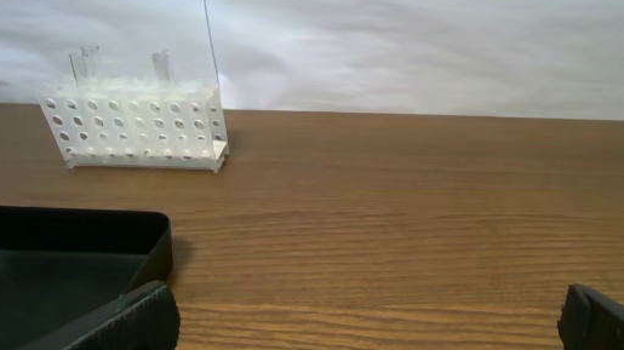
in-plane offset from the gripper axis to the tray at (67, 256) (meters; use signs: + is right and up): -0.263, -0.141
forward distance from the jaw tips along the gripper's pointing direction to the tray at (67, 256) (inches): 7.5
